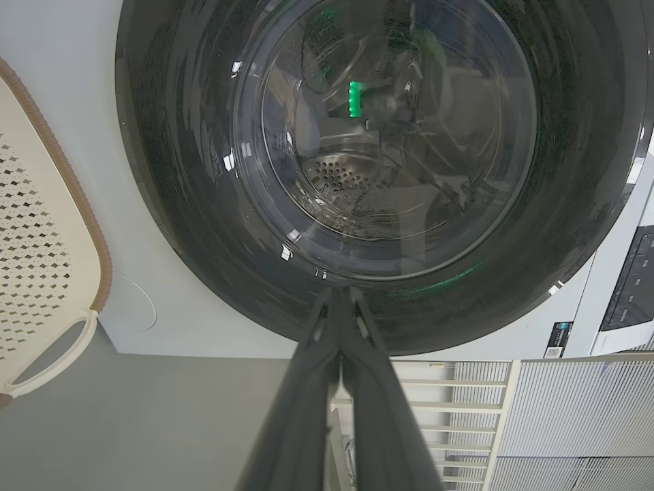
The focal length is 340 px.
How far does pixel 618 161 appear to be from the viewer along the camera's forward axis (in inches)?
9.87

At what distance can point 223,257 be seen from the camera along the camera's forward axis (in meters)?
0.367

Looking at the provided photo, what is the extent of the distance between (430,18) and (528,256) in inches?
9.29

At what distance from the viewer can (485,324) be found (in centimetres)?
34.6

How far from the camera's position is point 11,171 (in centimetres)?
34.4

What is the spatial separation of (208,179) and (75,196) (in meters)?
0.156

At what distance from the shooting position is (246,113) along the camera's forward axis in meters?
0.325

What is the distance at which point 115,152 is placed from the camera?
0.360 m

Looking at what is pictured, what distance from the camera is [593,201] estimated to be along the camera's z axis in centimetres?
27.1

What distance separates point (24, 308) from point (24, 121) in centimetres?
19.3

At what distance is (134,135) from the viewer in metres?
0.307

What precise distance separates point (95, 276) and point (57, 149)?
0.460 ft

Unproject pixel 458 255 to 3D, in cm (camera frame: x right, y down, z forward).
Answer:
(14.0, 1.1, 34.7)

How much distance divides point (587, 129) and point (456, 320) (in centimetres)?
21.9

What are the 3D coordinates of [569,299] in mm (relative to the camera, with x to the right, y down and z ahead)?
(275, 62, 359)

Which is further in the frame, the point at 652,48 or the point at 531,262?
the point at 531,262

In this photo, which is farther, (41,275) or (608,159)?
(41,275)

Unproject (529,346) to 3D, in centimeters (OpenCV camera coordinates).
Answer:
(25.4, 12.7, 40.3)

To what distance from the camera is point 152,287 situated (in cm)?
46.1

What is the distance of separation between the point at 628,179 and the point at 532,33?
0.143 metres
